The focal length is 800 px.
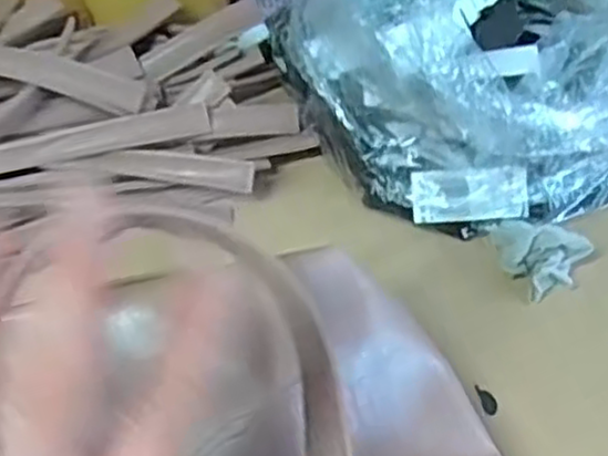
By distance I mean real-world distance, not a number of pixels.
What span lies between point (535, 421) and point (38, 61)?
1.180 ft

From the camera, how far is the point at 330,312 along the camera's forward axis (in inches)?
14.53

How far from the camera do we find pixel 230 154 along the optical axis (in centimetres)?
53.9

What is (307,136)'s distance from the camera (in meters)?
0.539

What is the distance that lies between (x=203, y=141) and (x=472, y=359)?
0.220 metres

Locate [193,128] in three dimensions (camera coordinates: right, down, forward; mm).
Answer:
(-66, -62, 524)

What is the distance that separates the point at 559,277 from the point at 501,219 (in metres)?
0.054

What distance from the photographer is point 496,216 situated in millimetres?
479

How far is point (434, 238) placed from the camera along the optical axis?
0.490 meters

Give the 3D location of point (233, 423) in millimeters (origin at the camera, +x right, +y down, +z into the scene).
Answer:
(-28, 82, 348)

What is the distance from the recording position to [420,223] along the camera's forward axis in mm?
491

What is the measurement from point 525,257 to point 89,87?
0.284 meters

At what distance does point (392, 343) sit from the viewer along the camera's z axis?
37.8 cm

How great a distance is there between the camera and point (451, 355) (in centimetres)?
44.0

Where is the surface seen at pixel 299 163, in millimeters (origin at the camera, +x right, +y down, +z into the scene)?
(-1, -43, 540)

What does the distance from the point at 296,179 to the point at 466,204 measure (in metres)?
0.118

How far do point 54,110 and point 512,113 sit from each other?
28.6 cm

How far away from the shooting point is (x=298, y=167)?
1.767 ft
